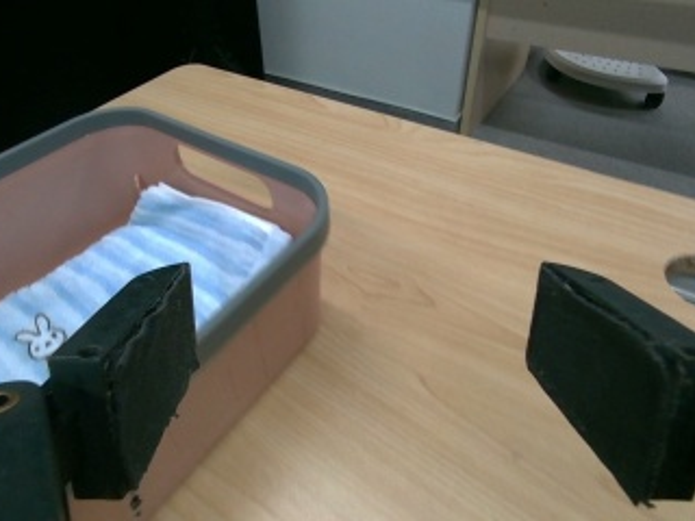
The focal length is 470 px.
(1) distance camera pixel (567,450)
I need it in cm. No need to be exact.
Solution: 22 centimeters
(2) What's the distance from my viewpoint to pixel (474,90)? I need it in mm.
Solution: 1365 millimeters
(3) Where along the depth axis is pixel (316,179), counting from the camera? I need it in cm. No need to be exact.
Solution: 23 centimeters
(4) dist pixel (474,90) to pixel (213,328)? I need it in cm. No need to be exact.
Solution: 136 centimeters
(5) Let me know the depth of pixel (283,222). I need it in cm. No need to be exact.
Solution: 26 centimeters
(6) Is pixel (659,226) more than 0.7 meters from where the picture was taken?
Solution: no
